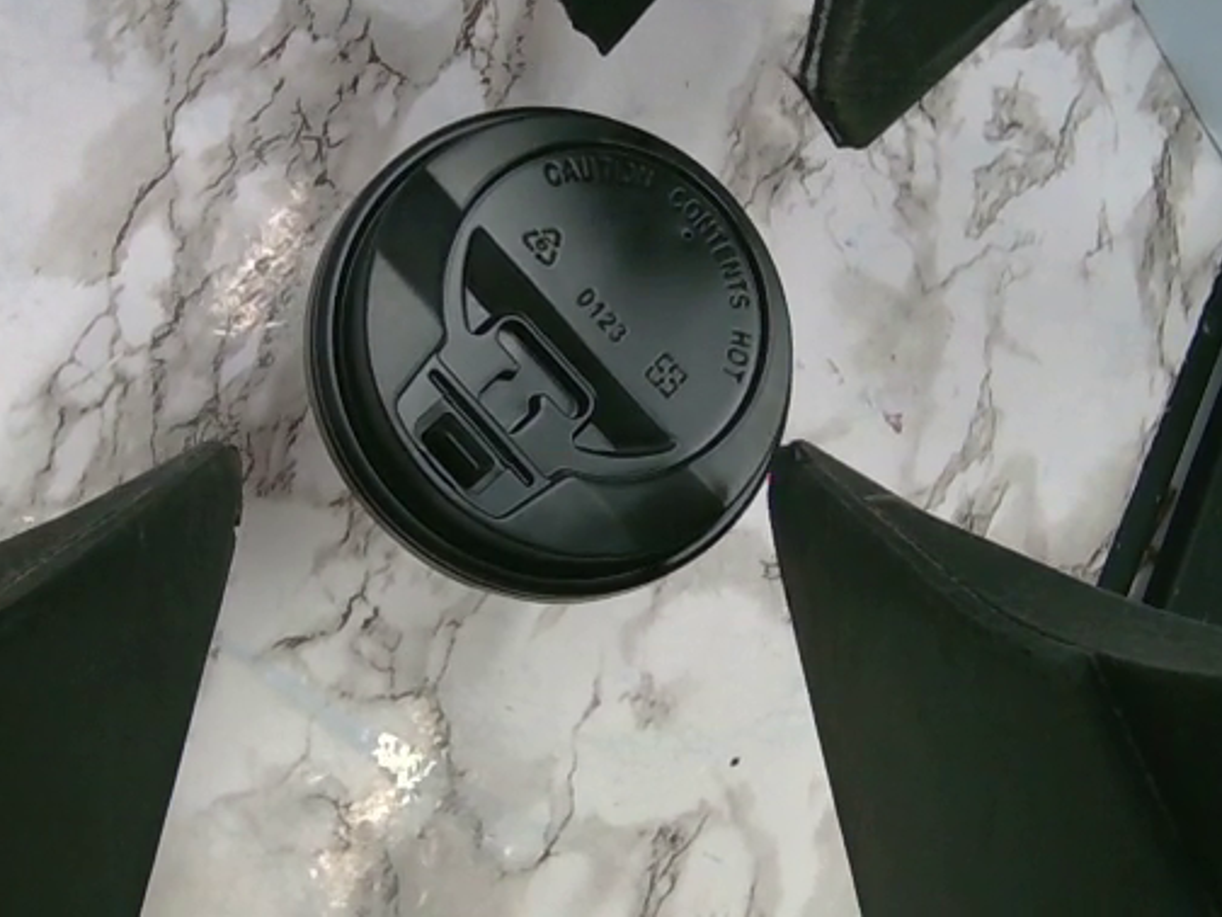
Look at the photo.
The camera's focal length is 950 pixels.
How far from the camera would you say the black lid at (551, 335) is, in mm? 160 millimetres.
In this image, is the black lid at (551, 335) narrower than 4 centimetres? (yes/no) No.
